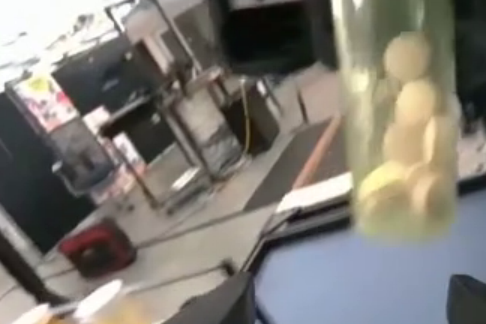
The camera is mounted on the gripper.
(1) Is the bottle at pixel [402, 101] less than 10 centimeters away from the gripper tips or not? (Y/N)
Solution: Y
